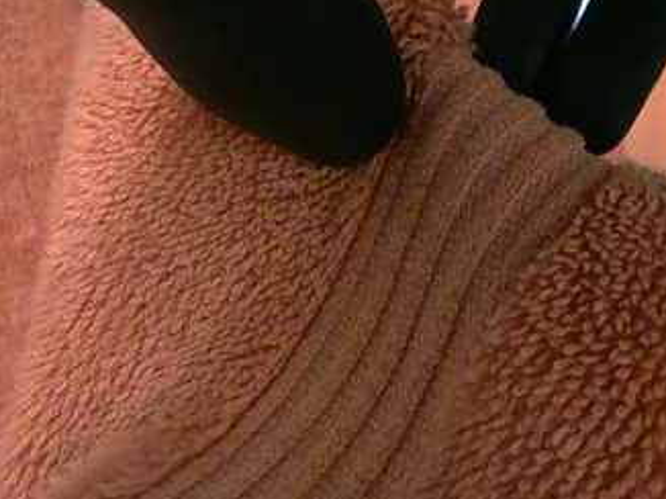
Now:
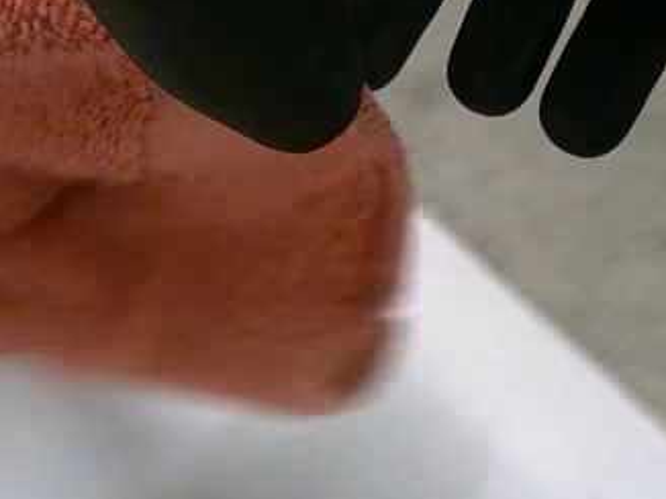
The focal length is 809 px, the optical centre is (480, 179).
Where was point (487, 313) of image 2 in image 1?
out of view
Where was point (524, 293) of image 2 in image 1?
out of view
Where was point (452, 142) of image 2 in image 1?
out of view
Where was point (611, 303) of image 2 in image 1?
out of view
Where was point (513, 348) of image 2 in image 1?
out of view
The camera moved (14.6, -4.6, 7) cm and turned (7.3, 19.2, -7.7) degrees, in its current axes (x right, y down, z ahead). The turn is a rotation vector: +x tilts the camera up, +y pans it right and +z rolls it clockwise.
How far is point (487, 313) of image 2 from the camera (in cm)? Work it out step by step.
Same point in image 1: out of view, so can't triangulate
Depth ~ 53.8 cm
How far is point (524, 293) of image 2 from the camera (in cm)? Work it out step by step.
Same point in image 1: out of view, so can't triangulate
Depth ~ 59.6 cm
